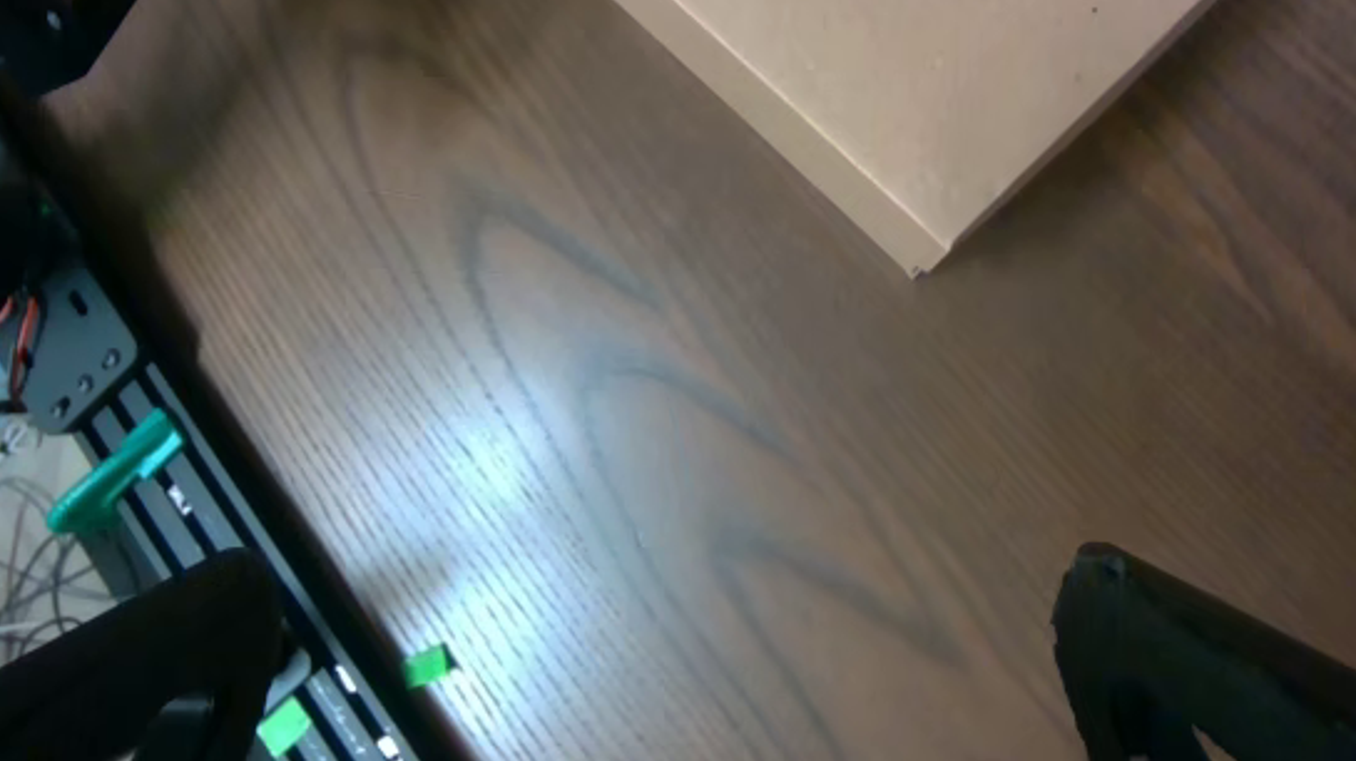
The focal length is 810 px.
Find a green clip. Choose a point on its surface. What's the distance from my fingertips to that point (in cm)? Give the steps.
Where the fingertips would meet: at (655, 611), depth ≈ 9.5 cm
Green clip: at (85, 506), depth ≈ 38.1 cm
Ahead = object depth - fingertip depth = 38.1 - 9.5 = 28.6 cm
Right of the fingertips ≈ -27.2 cm
Down from the fingertips ≈ 5.7 cm
Straight-line distance = sqrt(ahead^2 + right^2 + down^2) = sqrt(28.6^2 + (-27.2)^2 + 5.7^2) = 39.9 cm
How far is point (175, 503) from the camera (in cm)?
38.5
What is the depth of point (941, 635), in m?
0.329
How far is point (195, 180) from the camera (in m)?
0.419
